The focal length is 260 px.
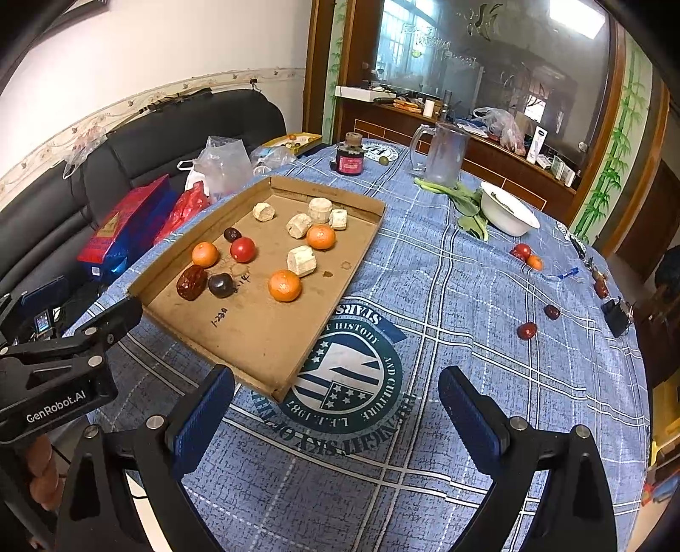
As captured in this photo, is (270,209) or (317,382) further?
(270,209)

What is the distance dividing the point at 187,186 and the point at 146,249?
1.269 feet

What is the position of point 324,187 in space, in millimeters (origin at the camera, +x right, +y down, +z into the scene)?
(-17, -163, 380)

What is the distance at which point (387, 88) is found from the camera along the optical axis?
41.21 inches

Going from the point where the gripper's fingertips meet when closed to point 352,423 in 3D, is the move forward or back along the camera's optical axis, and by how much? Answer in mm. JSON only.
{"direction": "forward", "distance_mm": 66}

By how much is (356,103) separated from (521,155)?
805 millimetres

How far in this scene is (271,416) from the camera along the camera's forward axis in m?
0.19

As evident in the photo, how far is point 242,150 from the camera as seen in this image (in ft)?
2.55

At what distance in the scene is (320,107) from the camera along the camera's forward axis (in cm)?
129.7

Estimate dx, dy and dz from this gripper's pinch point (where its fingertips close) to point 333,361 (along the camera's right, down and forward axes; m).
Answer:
(-0.003, 0.026, 0.104)

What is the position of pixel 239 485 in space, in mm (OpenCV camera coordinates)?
(-73, 145, 147)

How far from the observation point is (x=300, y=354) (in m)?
0.23

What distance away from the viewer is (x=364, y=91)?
3.046 feet

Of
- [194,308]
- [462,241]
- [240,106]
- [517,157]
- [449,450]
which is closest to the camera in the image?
[449,450]

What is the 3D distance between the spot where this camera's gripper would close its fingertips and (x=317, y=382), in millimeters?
100

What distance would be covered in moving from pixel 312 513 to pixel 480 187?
2.339ft

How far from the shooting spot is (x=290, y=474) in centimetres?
16.1

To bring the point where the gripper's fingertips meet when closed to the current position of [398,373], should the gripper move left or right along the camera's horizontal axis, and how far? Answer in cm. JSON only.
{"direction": "right", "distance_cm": 5.7}

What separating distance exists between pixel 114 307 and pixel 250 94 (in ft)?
4.48

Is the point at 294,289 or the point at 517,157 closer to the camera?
the point at 294,289

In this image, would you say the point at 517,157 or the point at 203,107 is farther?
the point at 203,107

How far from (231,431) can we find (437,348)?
21.2 cm

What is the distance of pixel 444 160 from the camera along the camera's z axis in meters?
0.46

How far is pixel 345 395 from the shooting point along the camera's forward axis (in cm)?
21.2

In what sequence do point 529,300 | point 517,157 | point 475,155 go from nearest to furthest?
point 529,300
point 517,157
point 475,155

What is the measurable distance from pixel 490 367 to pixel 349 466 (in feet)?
0.59

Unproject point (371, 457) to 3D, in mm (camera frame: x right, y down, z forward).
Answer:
(28, 131, 177)
